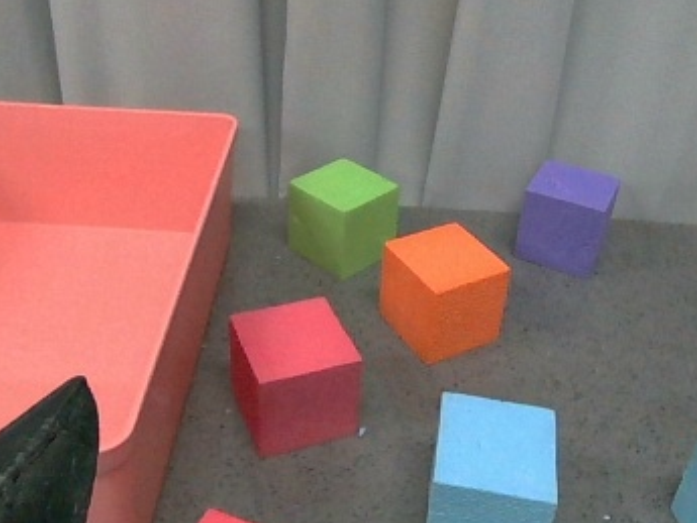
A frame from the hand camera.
<question>Range to the spot at column 247, row 378?</question>
<answer>roughly 44.8 cm</answer>
<question>Depth-wise, the spot at column 621, row 21 or the spot at column 269, row 465: which comes first?</question>
<answer>the spot at column 269, row 465</answer>
<question>Depth check: is the spot at column 43, row 515 in front of the spot at column 382, row 65 from the camera's point of view? Reply YES or NO.</question>
<answer>YES</answer>
<question>How far back from the lens is the spot at column 427, row 332?</question>
<answer>roughly 52.1 cm</answer>
<question>Need depth of the spot at column 394, row 386 from the camera.</question>
<answer>roughly 51.3 cm</answer>
<question>How far is the spot at column 269, row 465 located from the spot at column 247, row 378?</question>
<answer>roughly 5.1 cm</answer>
